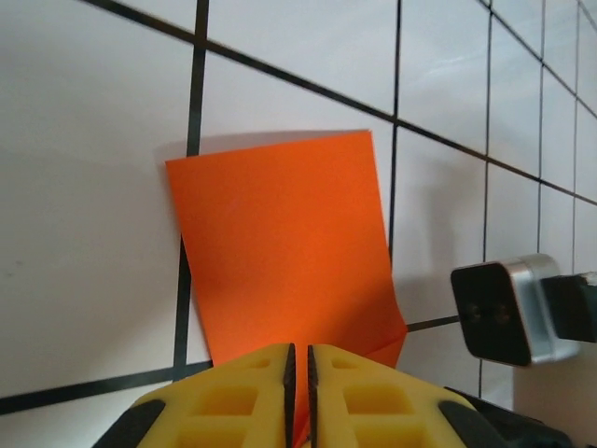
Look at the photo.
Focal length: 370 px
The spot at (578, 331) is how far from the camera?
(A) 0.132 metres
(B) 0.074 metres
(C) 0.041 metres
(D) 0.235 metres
A

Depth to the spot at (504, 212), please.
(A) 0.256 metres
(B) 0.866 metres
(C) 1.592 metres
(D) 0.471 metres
A

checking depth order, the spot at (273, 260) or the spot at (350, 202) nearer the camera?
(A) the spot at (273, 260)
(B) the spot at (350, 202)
A

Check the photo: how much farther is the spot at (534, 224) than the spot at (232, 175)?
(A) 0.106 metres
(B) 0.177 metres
B

